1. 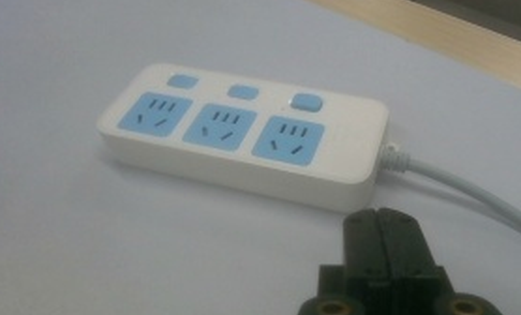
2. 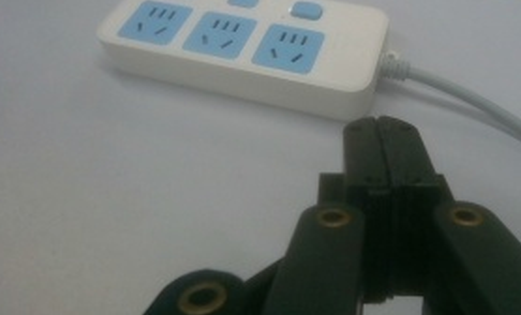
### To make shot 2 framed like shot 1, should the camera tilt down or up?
Up.

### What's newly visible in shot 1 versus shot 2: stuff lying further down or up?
Up.

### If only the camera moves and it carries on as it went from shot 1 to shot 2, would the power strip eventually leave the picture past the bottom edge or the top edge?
The top edge.

